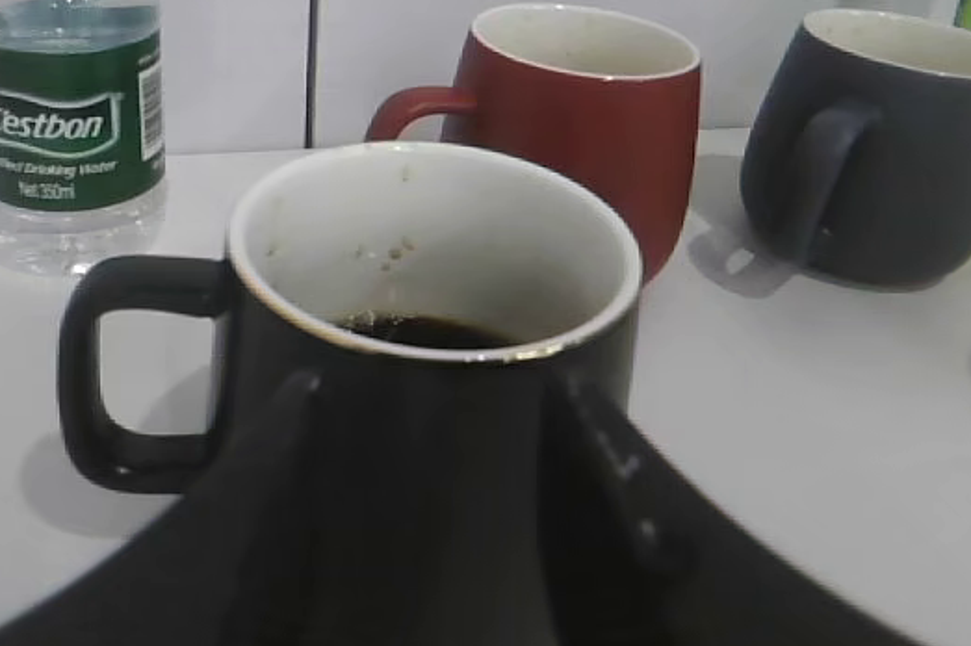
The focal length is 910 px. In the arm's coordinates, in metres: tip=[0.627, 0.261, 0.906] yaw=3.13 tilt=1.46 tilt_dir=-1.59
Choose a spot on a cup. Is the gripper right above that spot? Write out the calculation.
Cup: pixel (437, 418)
Where the gripper would land: below the picture
Offset right in the picture ≈ 0.001 m
Offset up in the picture ≈ 0.021 m
Picture right, in the arm's axes = (cos(yaw), sin(yaw)) = (cos(3.13), sin(3.13)) = (-1.000, 0.012)
Picture up, in the arm's axes = (-sin(yaw), cos(yaw)) = (-0.012, -1.000)
Move = offset right · picture right + offset up · picture up = 0.001 · (-1.000, 0.012) + 0.021 · (-0.012, -1.000) = (-0.001, -0.021) m
Target = tip + move = (0.627, 0.261) + (-0.001, -0.021) = (0.626, 0.240) m
Length of the move = √((-0.001)² + (-0.021)²) = 0.021 m
Lined up (within 0.02 m)? 0.021 ≥ 0.02, so no
